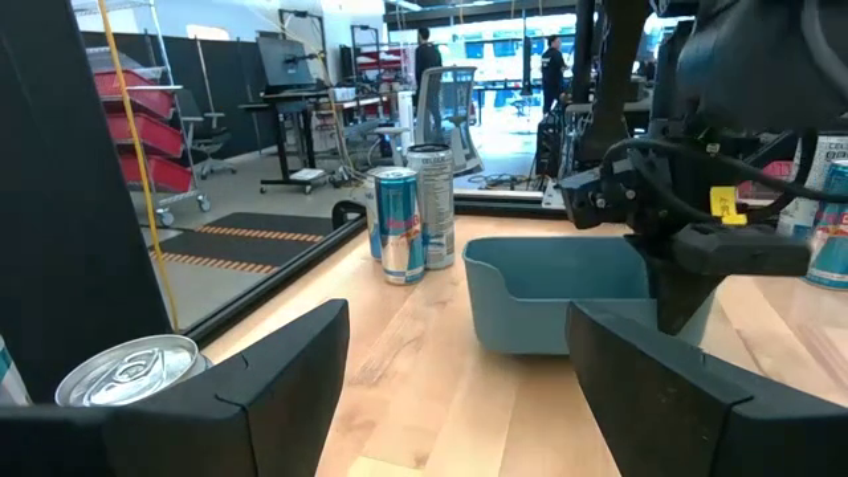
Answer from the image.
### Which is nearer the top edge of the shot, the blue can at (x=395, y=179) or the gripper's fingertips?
the blue can at (x=395, y=179)

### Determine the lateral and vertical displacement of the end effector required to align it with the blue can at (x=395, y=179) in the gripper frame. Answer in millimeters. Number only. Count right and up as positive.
[-51, -51]

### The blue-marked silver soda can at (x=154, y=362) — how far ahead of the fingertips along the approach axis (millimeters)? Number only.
73

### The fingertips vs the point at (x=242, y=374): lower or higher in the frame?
higher

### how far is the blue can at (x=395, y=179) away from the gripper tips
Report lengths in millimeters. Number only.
430

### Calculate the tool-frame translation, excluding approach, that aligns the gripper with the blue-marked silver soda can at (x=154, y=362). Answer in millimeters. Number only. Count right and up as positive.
[-140, -67]

